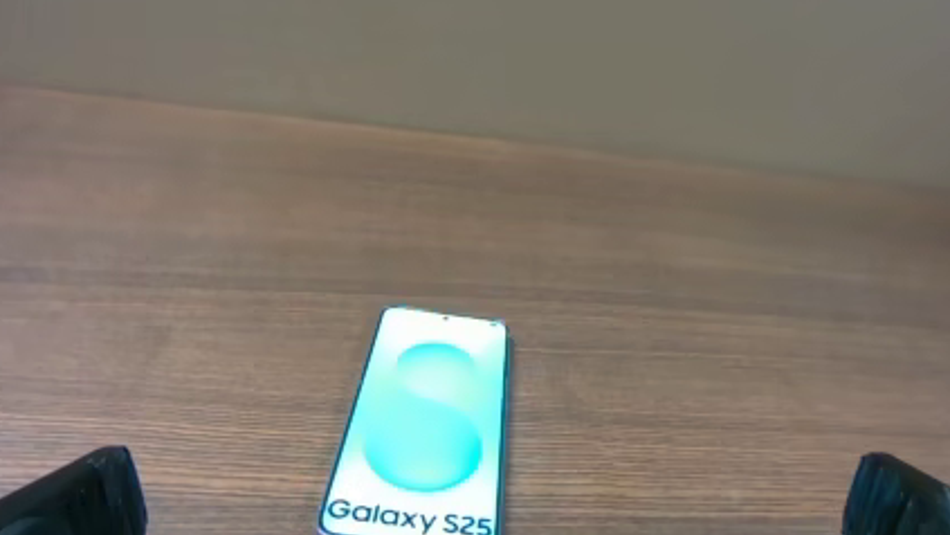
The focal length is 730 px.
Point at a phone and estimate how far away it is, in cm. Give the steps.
Position in the image: (412, 493)
Endpoints: (346, 425), (504, 444)
Size in the image = sqrt((504 - 346)**2 + (444 - 425)**2) = 159 px
Physical size ~ 6.9 cm
Depth = focal length * physical size / size in the image = 730 * 6.9 / 159 = 31.7 cm
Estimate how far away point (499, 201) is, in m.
0.533
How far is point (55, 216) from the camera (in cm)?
42.3
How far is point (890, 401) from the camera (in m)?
0.406
